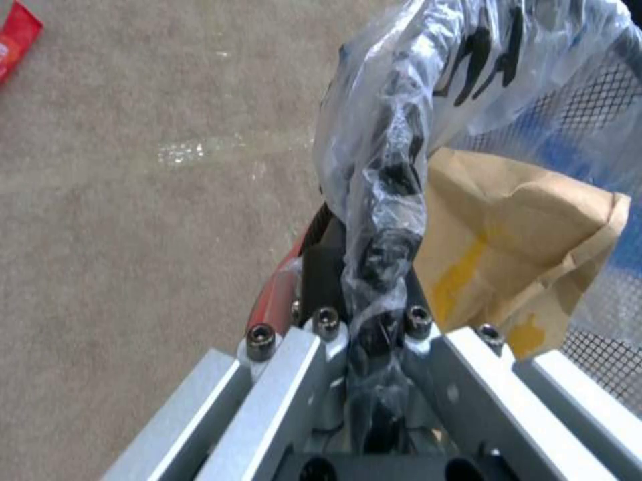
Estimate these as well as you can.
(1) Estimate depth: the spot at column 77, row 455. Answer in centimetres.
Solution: 37.8 centimetres
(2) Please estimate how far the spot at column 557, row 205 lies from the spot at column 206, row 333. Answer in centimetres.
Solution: 46.0 centimetres
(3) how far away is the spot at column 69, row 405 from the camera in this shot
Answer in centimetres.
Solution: 39.0 centimetres
